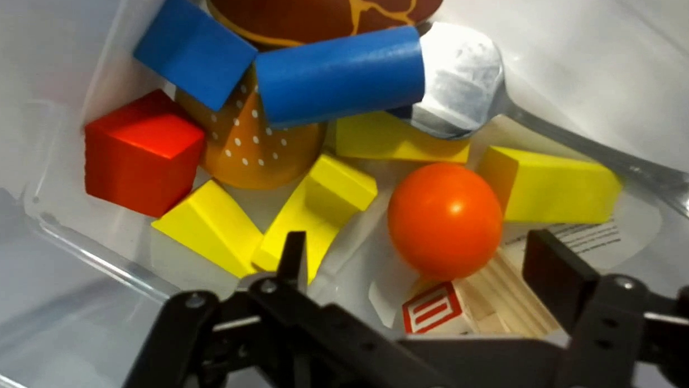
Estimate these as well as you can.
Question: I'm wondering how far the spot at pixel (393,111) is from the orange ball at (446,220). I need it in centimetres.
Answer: 5.0

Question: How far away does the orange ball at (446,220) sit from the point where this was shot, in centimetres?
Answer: 16.1

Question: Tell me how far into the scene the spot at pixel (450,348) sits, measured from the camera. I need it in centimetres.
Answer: 9.3

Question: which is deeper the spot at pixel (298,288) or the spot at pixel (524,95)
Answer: spot at pixel (524,95)

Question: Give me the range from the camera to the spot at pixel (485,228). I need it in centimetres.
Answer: 16.2

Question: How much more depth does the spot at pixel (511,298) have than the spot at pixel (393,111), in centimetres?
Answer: 4.1

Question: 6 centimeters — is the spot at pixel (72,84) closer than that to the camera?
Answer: no

